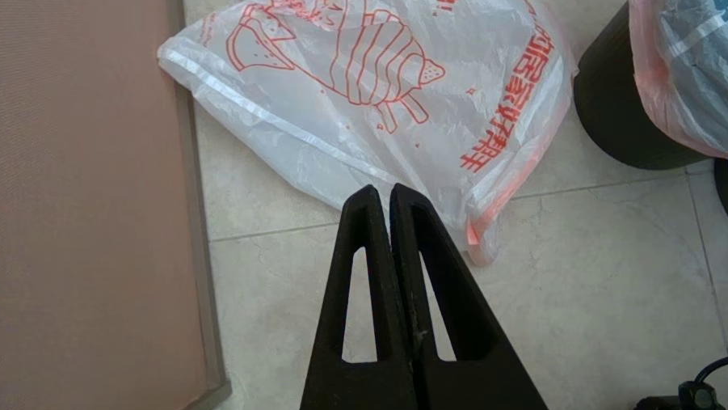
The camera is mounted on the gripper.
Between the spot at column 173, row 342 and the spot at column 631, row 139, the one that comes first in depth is the spot at column 173, row 342.
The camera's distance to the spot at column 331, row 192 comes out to 642 millimeters.
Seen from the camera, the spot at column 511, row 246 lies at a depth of 675 millimeters.
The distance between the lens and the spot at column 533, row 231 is 679 millimeters.
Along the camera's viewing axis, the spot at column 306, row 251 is 666 millimeters out.
